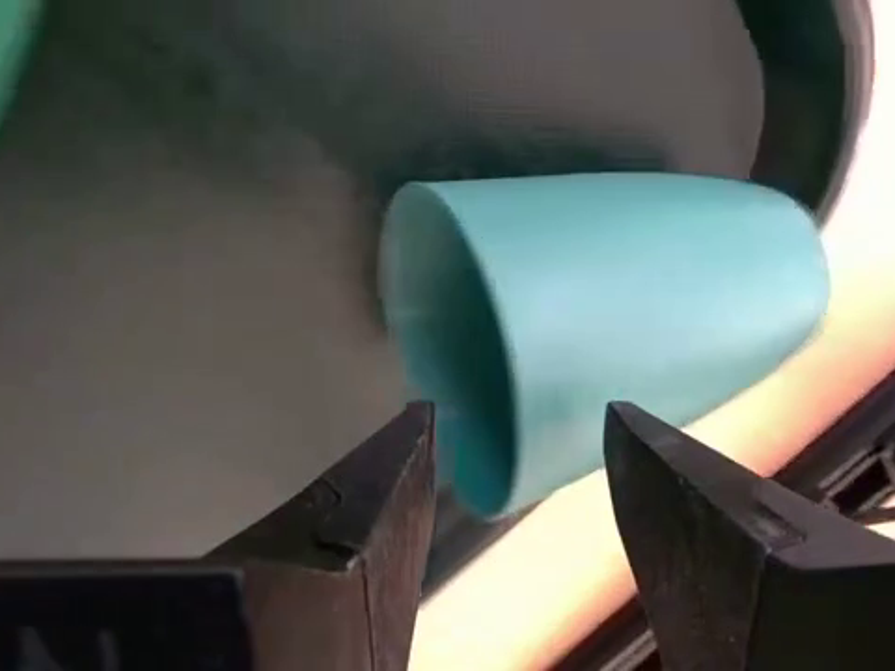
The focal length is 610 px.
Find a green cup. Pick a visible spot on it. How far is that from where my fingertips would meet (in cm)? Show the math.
Where the fingertips would meet: pixel (536, 437), depth: about 10.9 cm
Green cup: pixel (586, 289), depth: about 12.3 cm
Forward = object depth - fingertip depth = 12.3 - 10.9 = 1.4 cm
Right of the fingertips: about 1.2 cm
Down from the fingertips: about -2.7 cm
Distance = sqrt(forward^2 + right^2 + down^2) = sqrt(1.4^2 + 1.2^2 + (-2.7)^2) = 3.3 cm
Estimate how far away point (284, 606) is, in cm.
3.8
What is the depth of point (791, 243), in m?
0.15
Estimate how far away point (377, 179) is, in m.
0.16
